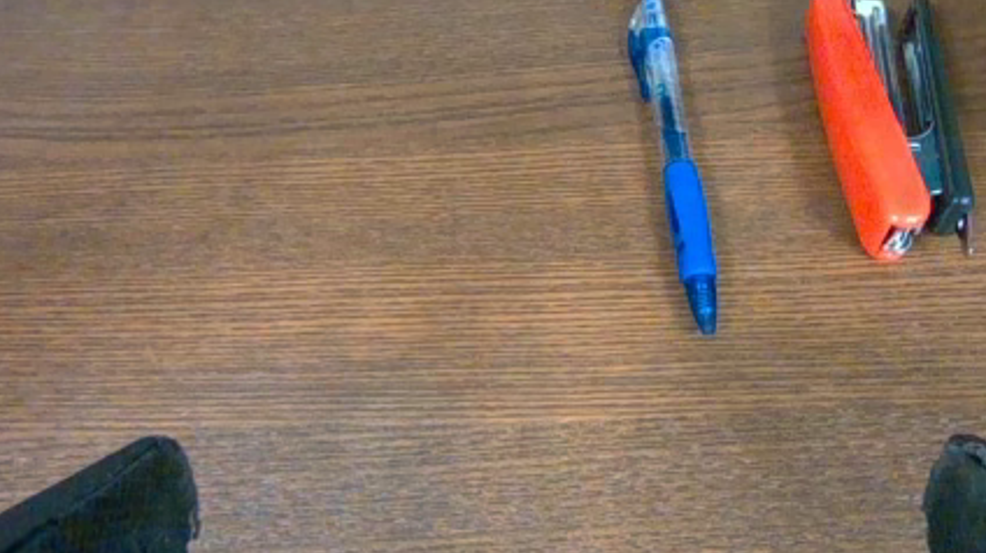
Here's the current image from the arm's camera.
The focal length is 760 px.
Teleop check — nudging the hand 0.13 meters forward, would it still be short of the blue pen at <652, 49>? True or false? True
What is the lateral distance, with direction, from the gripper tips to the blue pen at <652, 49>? 0.030 meters to the right
